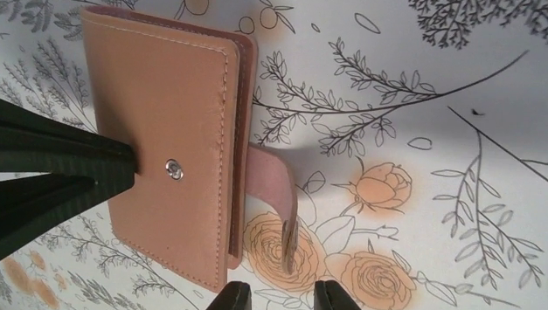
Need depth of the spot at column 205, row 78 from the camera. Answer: It's about 122 mm away.
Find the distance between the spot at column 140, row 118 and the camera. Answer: I'd say 145 mm.
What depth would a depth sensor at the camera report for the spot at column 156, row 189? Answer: About 155 mm.
